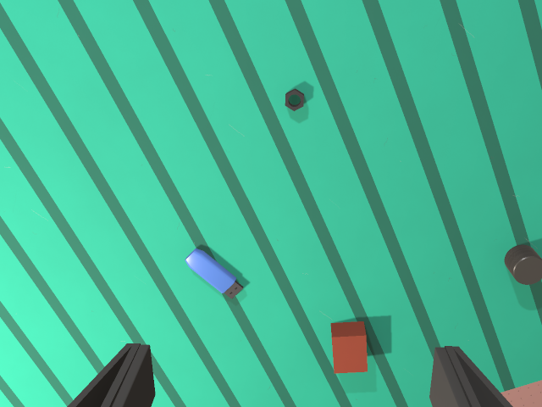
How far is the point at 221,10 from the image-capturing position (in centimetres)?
35.6

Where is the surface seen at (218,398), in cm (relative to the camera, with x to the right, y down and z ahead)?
(-4.8, 17.6, 48.1)

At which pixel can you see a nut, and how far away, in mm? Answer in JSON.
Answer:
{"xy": [290, 104], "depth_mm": 371}

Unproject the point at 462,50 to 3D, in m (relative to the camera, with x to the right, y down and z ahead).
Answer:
(0.130, -0.103, 0.356)

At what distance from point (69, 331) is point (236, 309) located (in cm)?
14.8

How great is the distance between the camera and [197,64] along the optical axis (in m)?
0.37

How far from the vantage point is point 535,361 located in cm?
44.6

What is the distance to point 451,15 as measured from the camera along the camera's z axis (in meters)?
0.35

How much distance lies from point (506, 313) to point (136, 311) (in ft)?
1.00

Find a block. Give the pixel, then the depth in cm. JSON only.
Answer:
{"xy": [349, 347], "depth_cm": 42.9}

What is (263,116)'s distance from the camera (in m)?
0.38

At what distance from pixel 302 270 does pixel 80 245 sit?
178 mm

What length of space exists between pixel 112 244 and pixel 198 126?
12.2 centimetres

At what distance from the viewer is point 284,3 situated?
0.35 meters

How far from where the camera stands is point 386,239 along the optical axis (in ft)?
1.35

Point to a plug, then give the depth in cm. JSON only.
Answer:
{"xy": [213, 273], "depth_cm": 42.4}

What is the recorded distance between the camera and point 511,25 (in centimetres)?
34.8

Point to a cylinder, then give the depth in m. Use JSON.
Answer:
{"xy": [525, 264], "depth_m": 0.391}
